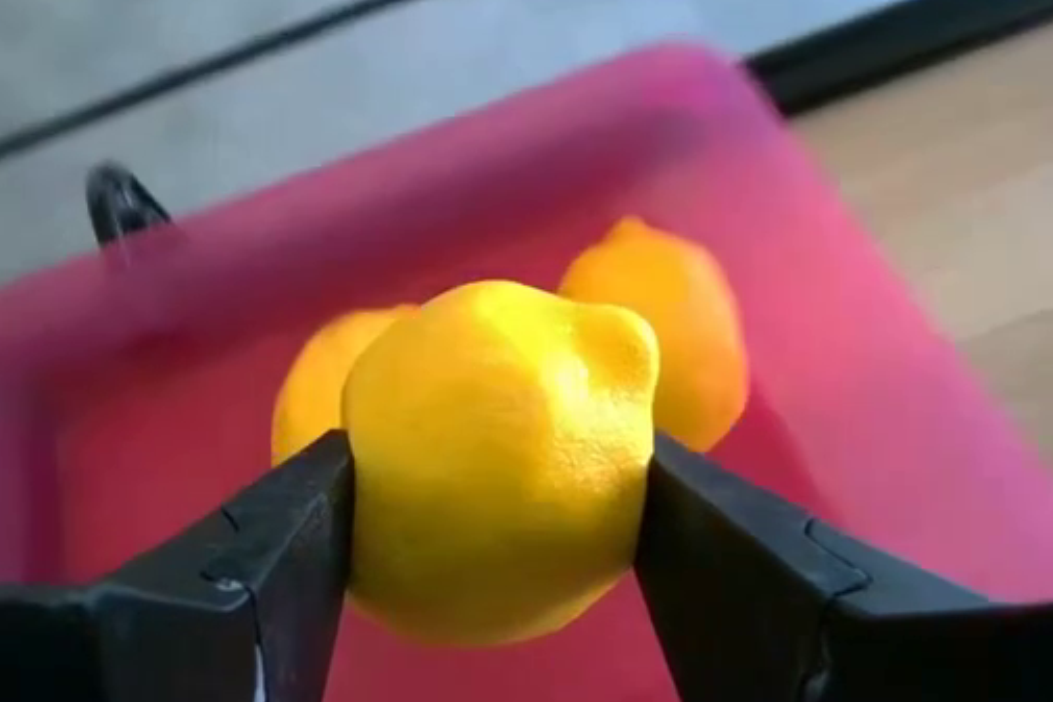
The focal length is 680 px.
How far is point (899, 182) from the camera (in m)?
0.229
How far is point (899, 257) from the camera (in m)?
0.219
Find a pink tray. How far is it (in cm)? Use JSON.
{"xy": [76, 388], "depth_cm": 23.4}
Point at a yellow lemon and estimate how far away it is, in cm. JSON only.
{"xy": [497, 396], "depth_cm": 8.9}
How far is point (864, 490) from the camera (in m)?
0.193
